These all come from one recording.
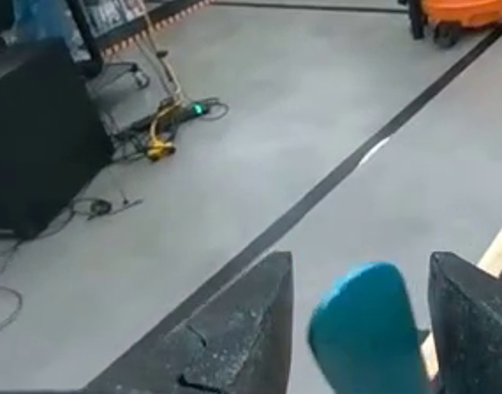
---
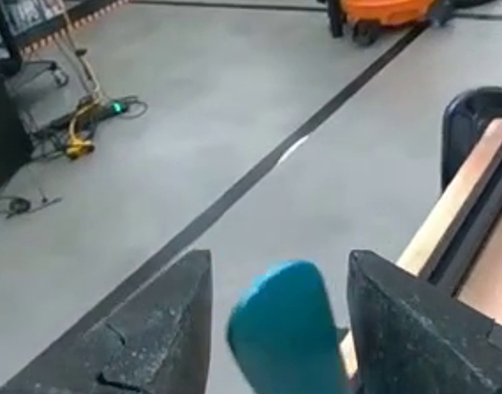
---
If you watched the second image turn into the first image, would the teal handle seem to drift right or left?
Right
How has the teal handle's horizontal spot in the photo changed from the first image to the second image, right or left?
Left
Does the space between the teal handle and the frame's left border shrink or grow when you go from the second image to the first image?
Grow
